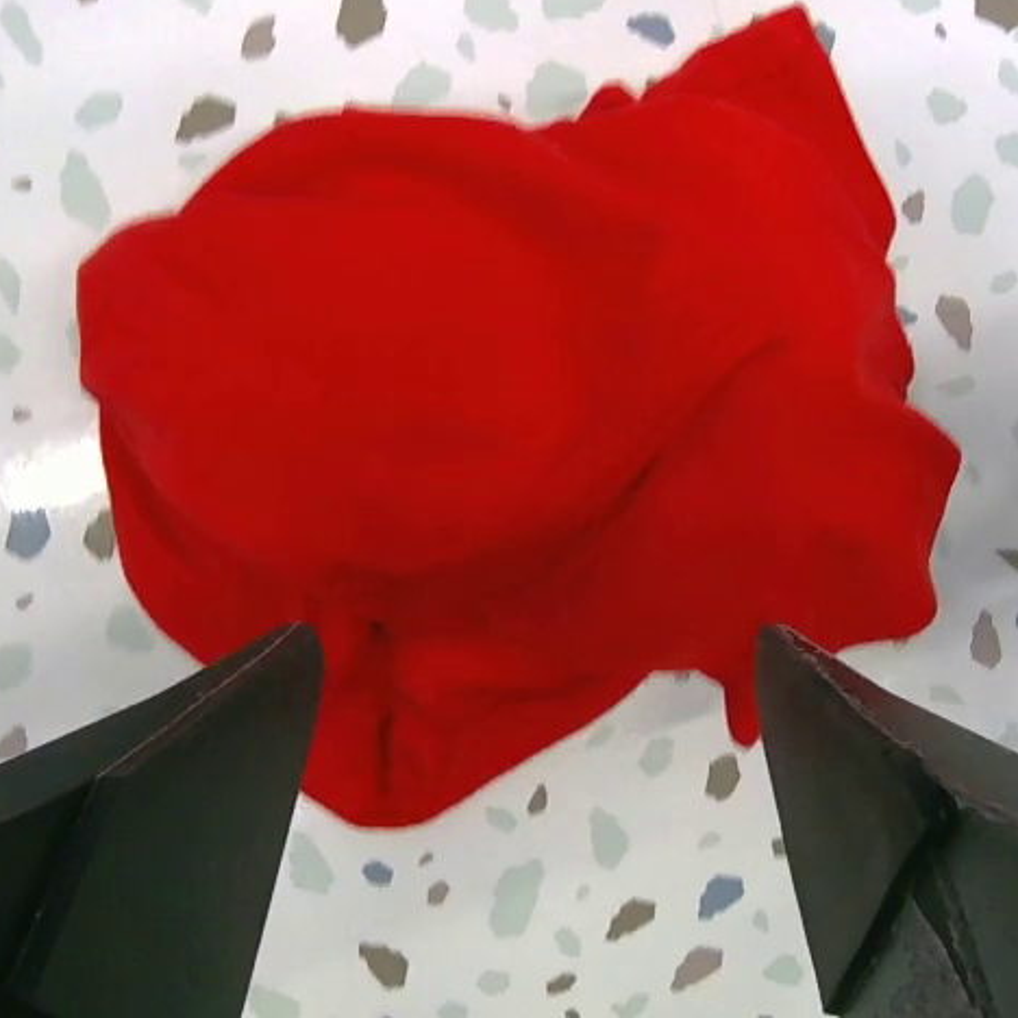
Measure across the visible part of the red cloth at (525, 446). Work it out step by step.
Actual size ~ 16.7 cm
Edges: (447, 116), (589, 718)
Size in pixels = sqrt((589 - 447)**2 + (718 - 116)**2) = 619 px
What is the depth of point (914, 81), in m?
0.289
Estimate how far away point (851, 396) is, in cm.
20.2
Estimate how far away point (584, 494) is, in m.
0.195
